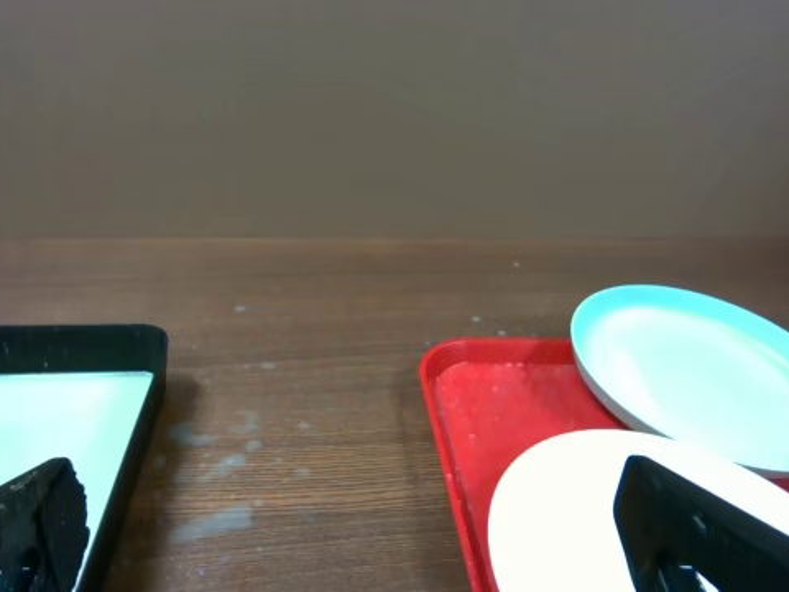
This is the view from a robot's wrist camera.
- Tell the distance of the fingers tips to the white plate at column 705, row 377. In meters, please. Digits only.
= 0.410
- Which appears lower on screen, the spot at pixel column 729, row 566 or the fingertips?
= the spot at pixel column 729, row 566
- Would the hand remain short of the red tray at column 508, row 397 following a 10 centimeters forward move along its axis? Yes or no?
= yes
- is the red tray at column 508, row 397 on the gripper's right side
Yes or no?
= yes
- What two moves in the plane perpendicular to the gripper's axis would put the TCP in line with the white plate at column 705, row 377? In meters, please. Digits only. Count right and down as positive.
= (0.269, 0.159)
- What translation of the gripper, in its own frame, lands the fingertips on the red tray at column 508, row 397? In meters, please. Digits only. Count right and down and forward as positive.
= (0.112, 0.159, 0.240)
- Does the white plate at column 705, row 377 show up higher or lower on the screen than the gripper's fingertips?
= higher
